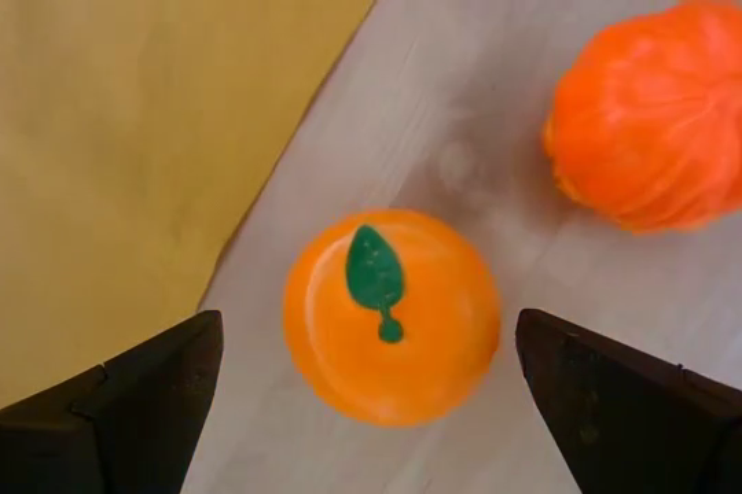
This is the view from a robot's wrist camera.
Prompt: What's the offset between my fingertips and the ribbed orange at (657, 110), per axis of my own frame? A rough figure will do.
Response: right 0.06 m, up 0.05 m, back 0.00 m

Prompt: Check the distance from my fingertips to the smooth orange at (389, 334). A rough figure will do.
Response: 0.02 m

